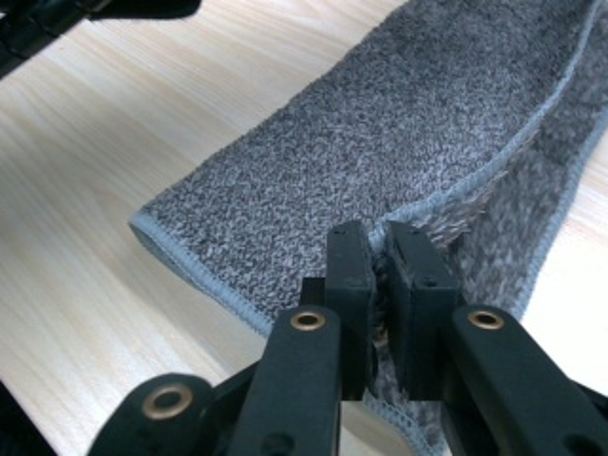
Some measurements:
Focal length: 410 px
**Question:** What distance is the spot at column 189, row 310 from the camera at?
**Answer:** 15.7 cm

**Question:** Depth reading at the spot at column 206, row 289?
**Answer:** 13.7 cm

**Question:** Let me check the distance from the grey towel @ column 392, row 133 to the spot at column 206, row 289.
**Answer:** 10.8 cm

